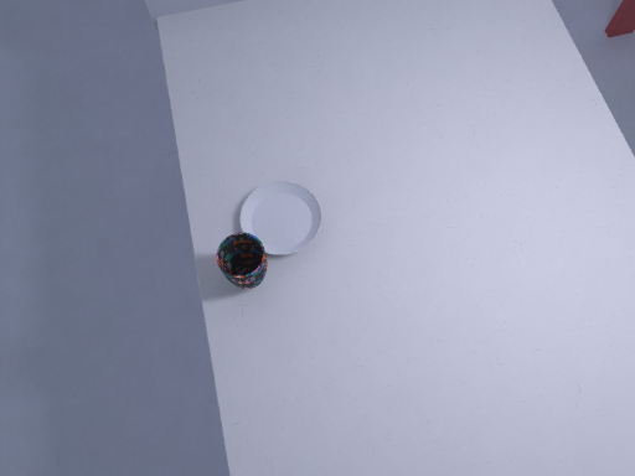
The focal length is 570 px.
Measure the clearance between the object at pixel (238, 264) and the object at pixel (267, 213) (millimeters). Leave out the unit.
11

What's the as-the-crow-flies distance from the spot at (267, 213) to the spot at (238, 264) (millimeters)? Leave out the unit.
115

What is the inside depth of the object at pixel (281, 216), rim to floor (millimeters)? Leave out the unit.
16

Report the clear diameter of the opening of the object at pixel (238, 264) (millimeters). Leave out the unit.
75

